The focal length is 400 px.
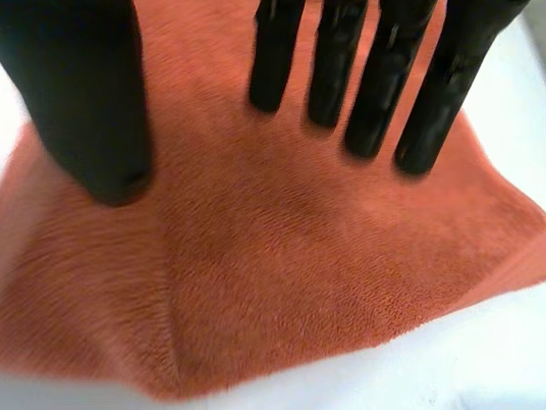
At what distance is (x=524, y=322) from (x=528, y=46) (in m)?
0.386

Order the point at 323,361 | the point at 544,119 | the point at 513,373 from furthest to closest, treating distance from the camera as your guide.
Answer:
the point at 544,119, the point at 513,373, the point at 323,361

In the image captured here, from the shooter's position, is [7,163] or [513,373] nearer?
[7,163]

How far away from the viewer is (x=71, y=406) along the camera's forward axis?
0.151 meters

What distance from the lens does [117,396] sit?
15.9cm

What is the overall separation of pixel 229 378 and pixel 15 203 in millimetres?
115

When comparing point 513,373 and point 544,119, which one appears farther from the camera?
point 544,119

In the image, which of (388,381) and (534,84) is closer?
(388,381)

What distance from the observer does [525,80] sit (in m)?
0.481

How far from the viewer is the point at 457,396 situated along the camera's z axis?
10.26 inches

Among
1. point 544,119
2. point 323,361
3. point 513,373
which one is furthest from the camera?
point 544,119

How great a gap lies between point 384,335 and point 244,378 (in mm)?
86

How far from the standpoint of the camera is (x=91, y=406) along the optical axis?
154 mm

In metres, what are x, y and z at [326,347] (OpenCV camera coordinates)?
(0.028, 0.073, 0.207)

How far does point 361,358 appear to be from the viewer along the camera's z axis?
0.748ft

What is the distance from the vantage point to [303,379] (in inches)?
8.05

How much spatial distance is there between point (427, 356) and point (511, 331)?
10.6 centimetres

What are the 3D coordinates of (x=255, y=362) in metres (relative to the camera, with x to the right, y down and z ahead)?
(-0.008, 0.072, 0.185)

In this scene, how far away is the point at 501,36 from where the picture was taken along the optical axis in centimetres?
47.8

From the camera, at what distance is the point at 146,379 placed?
0.161 meters

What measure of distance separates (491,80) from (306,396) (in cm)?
38.8

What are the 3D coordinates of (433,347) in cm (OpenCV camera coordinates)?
(10.5, 9.3, 26.2)

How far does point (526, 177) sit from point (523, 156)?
2.6 cm
